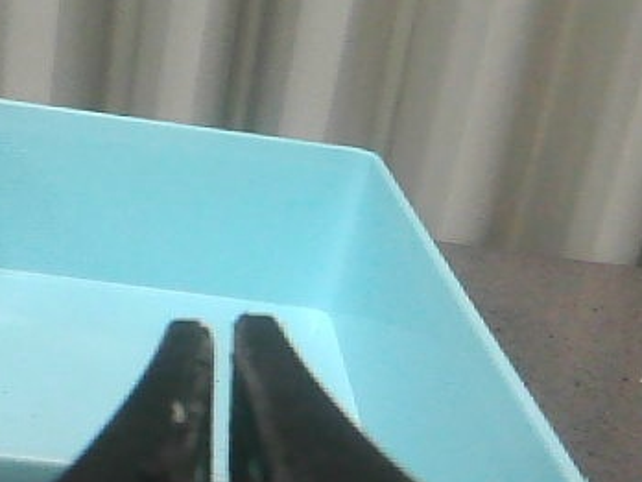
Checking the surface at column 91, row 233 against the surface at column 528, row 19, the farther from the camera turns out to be the surface at column 528, row 19.
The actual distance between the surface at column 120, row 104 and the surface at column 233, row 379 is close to 59 centimetres.
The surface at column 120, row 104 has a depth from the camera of 67 centimetres.
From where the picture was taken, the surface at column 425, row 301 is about 37 centimetres away.
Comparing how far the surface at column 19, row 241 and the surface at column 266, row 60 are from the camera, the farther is the surface at column 266, row 60.
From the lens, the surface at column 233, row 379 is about 10 centimetres away.
